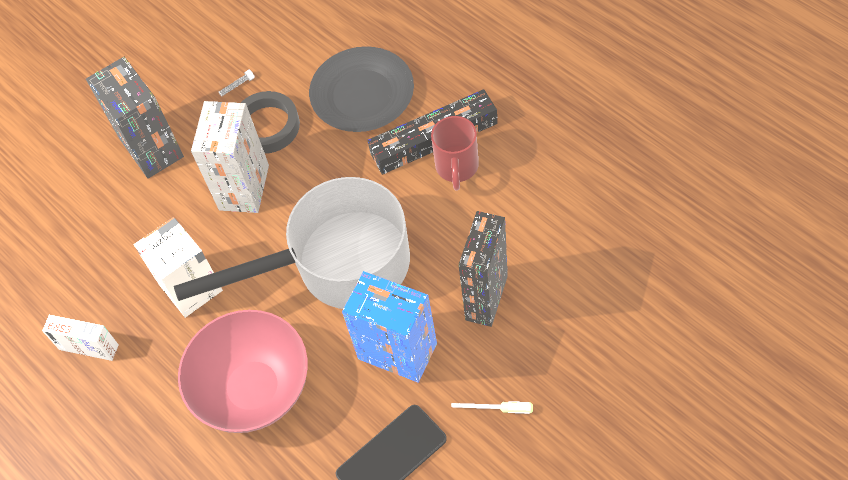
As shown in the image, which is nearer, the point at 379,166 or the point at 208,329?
the point at 208,329

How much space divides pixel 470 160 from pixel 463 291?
0.816ft

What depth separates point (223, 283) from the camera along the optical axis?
156.4cm

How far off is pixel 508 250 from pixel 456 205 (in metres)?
0.111

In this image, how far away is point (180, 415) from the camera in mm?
1588

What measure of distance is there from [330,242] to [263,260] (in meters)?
0.147

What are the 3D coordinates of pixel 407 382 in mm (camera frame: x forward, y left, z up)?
(1584, 23, -199)

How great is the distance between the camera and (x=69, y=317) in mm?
1679

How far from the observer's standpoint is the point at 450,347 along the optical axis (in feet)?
5.262

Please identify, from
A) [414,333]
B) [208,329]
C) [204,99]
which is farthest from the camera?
[204,99]

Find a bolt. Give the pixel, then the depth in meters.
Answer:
[238,82], 1.853 meters

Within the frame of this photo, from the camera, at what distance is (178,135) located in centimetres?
182.5

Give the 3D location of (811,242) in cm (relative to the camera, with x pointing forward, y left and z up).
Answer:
(163.6, -55.9, -0.4)

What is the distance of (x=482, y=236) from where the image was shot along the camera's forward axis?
1.490 m

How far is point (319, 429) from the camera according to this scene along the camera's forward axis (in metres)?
1.561

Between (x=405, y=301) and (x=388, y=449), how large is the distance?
0.698ft

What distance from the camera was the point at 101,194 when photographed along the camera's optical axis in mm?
1782

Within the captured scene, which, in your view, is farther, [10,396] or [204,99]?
[204,99]
